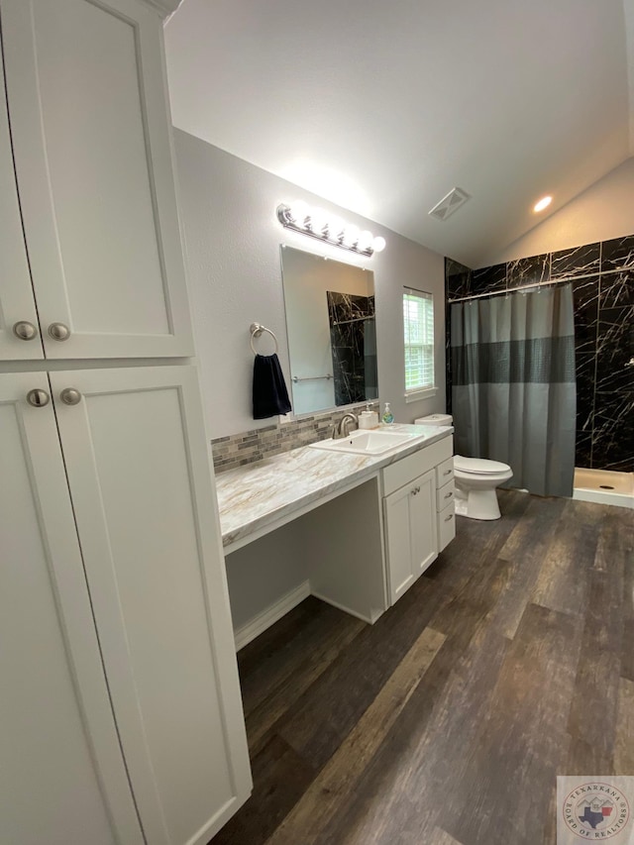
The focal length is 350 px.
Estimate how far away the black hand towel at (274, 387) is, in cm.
166.5
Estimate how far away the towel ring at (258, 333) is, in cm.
165.8
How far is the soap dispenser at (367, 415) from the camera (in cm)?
227.9
